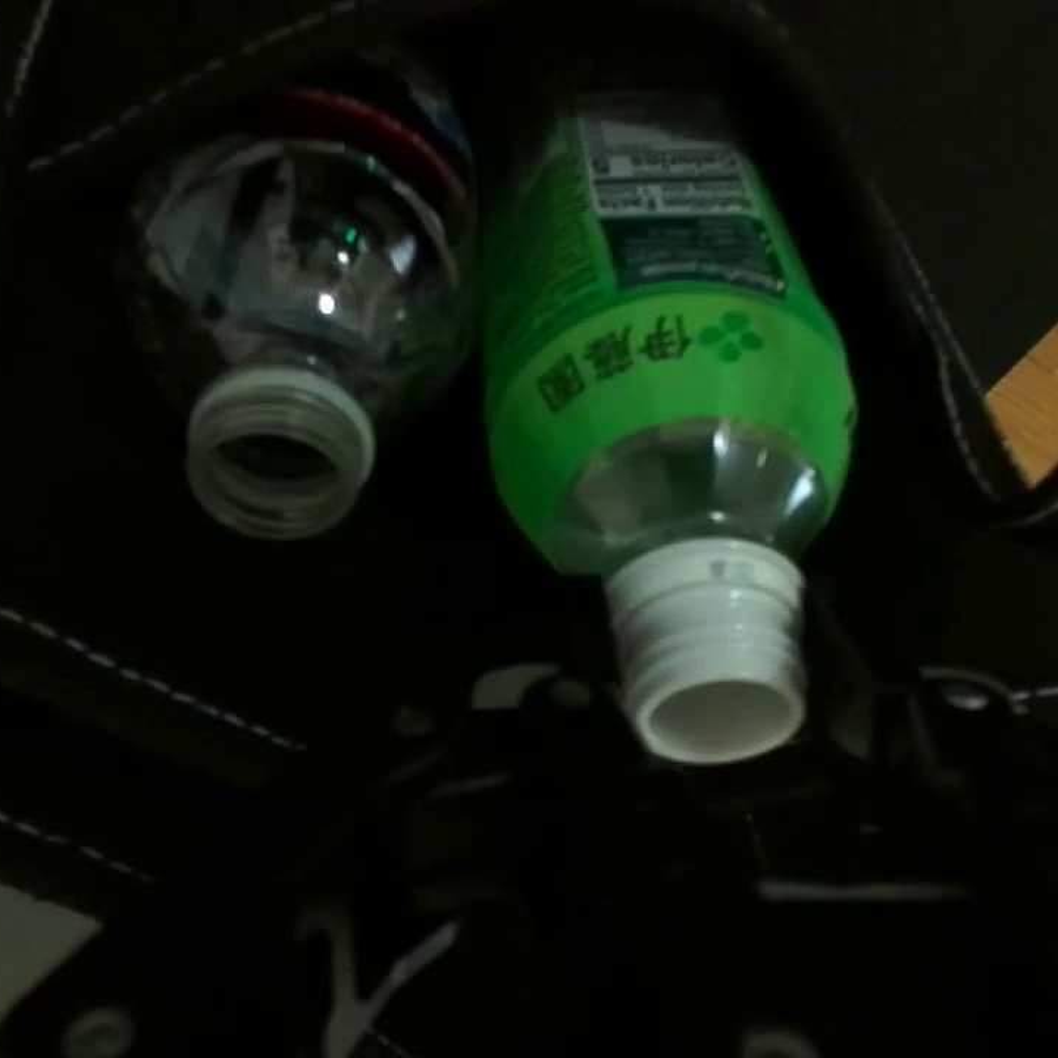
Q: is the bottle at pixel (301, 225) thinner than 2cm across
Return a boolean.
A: False
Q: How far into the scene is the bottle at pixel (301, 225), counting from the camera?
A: 169mm.
